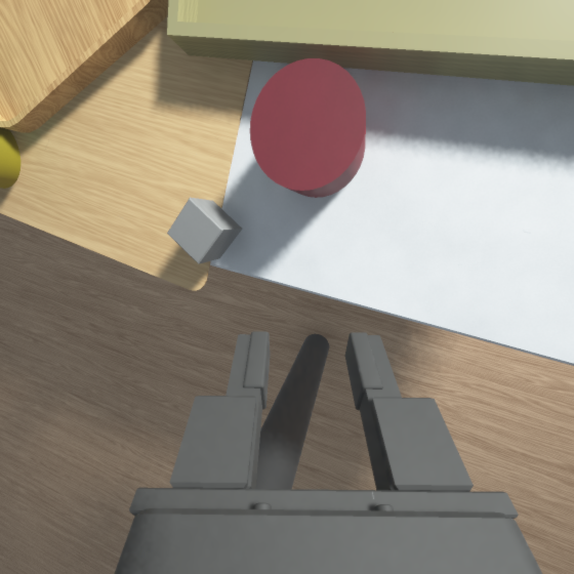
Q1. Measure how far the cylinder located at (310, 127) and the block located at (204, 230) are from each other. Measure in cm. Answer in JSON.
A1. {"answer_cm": 7.7}

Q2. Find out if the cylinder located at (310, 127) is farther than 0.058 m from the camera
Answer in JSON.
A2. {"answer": true}

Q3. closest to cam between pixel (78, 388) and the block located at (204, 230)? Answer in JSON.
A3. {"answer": "block located at (204, 230)"}

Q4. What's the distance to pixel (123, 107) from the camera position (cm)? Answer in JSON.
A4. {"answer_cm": 17.8}

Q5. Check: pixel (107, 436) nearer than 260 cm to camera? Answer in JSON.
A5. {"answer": true}

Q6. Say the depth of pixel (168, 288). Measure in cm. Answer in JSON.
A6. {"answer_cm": 105.1}

